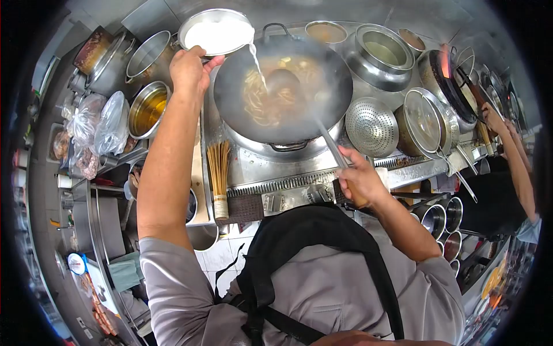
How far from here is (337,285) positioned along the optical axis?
186 millimetres

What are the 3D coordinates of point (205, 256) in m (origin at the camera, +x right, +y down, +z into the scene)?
(-0.631, 0.748, 1.365)

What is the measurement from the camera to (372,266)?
0.202 meters

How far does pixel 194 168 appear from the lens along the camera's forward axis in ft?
2.131

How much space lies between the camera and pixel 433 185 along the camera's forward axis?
1214mm

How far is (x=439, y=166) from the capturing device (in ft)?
1.798

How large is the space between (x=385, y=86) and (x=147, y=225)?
3.213 feet

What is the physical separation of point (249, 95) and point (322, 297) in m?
0.604

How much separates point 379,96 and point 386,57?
0.229 metres

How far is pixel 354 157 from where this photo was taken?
0.356m

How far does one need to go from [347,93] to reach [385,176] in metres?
0.309

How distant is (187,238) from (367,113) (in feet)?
2.331

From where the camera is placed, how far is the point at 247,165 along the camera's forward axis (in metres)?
0.688

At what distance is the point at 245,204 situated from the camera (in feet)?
2.025

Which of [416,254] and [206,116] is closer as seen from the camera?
[416,254]

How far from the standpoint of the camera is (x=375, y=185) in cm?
30.5

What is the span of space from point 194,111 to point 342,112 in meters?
0.389

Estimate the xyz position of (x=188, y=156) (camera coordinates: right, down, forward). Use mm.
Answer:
(-146, -29, 268)

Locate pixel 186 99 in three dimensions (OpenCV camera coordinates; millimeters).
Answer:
(-146, -119, 241)
